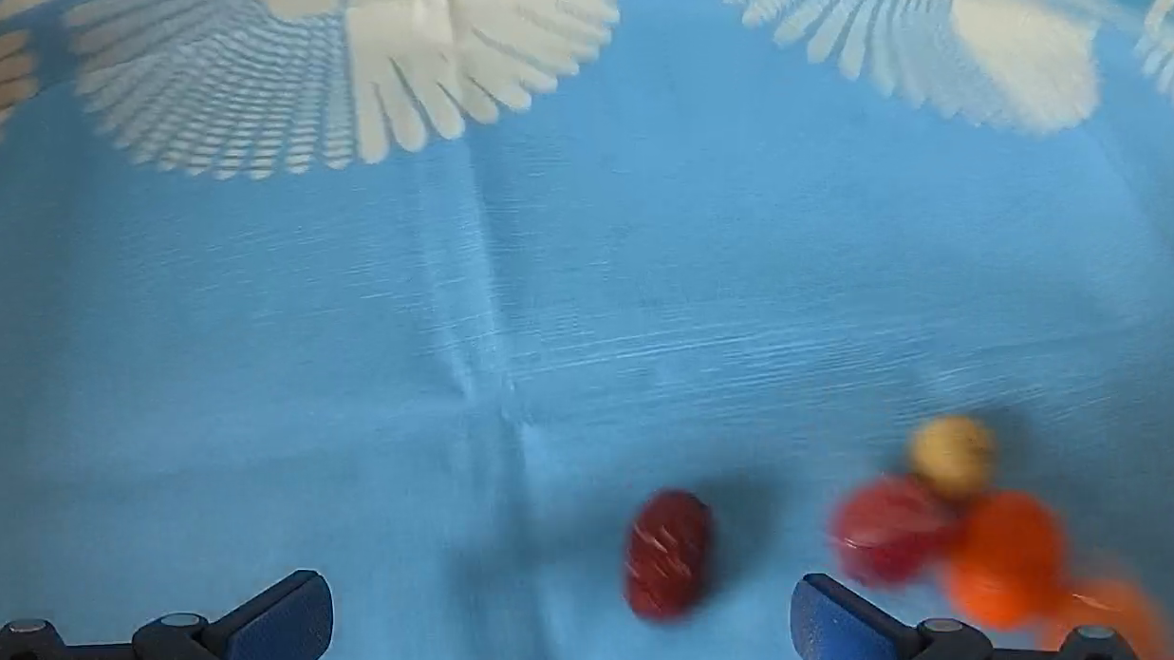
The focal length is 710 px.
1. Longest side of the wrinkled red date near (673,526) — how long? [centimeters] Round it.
3
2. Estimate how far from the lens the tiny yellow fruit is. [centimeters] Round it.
17
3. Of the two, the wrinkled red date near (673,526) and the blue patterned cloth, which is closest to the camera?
wrinkled red date
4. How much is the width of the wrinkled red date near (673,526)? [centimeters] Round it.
2
